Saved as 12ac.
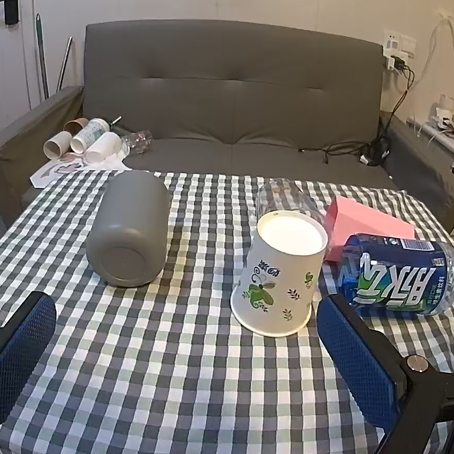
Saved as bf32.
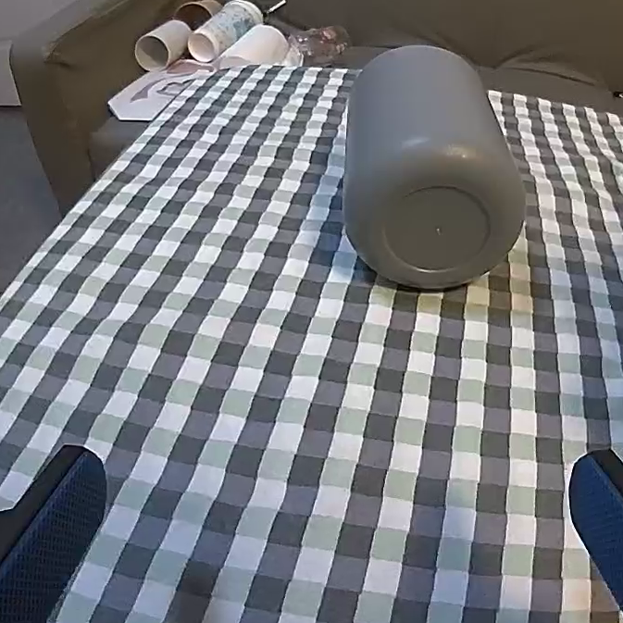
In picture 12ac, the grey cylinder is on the left.
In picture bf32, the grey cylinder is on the right.
